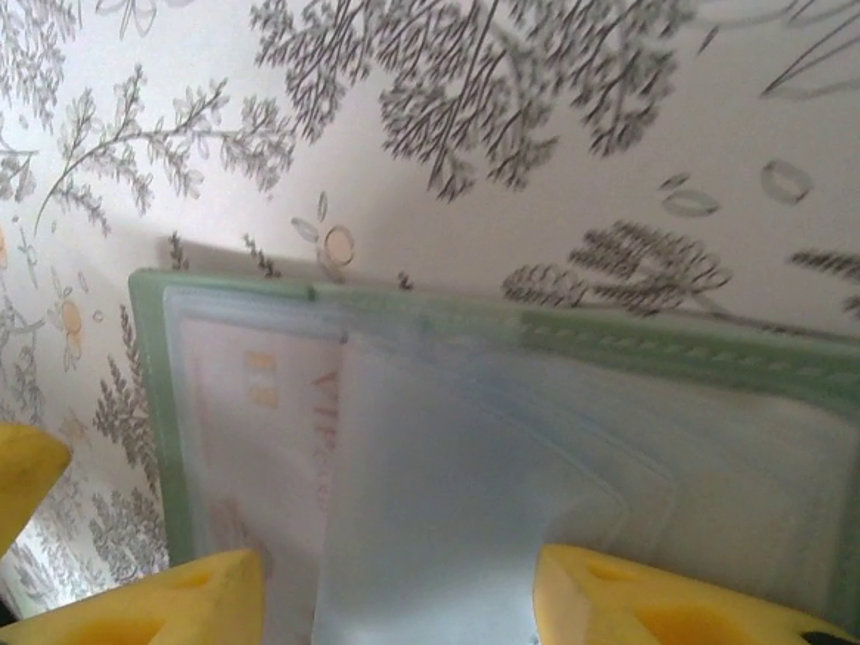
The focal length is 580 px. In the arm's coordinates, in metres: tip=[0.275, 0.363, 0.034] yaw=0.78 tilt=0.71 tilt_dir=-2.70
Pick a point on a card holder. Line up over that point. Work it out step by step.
Card holder: pixel (580, 347)
Spot straight below the gripper: (433, 548)
Error right in the picture ≈ 0.022 m
Error up in the picture ≈ 0.037 m
Picture right, in the arm's axes = (cos(yaw), sin(yaw)) = (cos(0.78), sin(0.78)) = (0.711, 0.703)
Picture up, in the arm's axes = (-sin(yaw), cos(yaw)) = (-0.703, 0.711)
Move = error right * picture right + error up * picture up = 0.022 * (0.711, 0.703) + 0.037 * (-0.703, 0.711) = (-0.010, 0.042) m
Goal = tip + move = (0.275, 0.363) + (-0.010, 0.042) = (0.265, 0.405) m
Distance to move = sqrt((-0.010)^2 + 0.042^2) = 0.043 m
Lined up before the move (within 0.02 m)? 0.043 >= 0.02, so no
